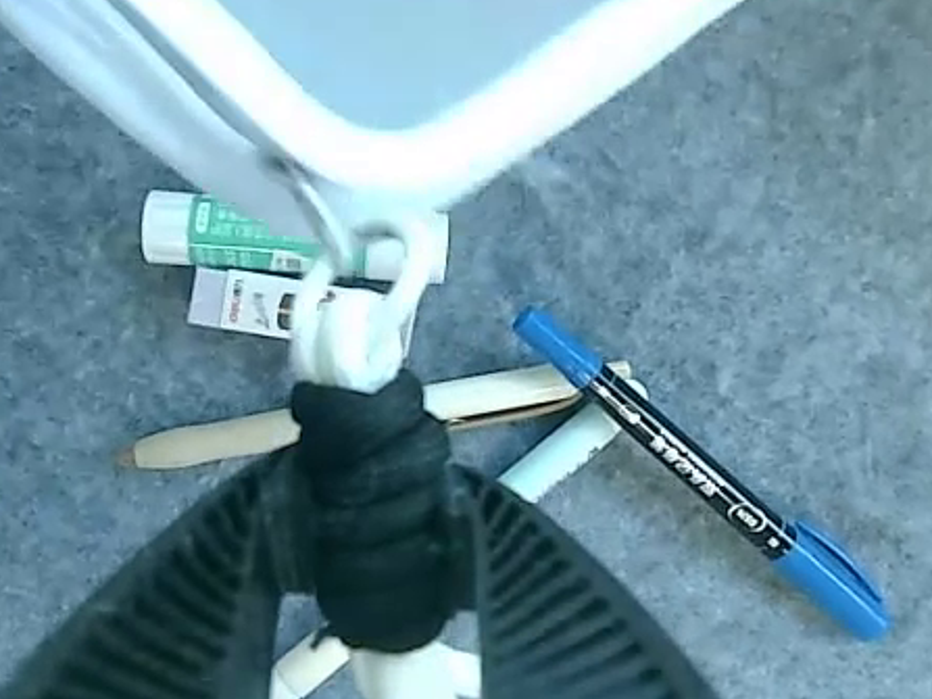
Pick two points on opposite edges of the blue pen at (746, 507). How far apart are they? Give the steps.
Physical span ≈ 14.1 cm
Opposite edges: (519, 315), (886, 625)
Apparent span = √((886 - 519)² + (625 - 315)²) = 480 px
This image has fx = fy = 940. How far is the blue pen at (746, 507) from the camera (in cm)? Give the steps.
Depth = focal length · physical span / apparent span = 940 · 14.1 / 480 = 27.6 cm
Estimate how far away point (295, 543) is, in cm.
11.4
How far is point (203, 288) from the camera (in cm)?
25.6
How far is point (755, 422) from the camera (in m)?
0.279
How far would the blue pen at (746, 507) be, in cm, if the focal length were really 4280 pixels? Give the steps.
Depth = focal length · physical span / apparent span = 4280 · 14.1 / 480 = 125.7 cm
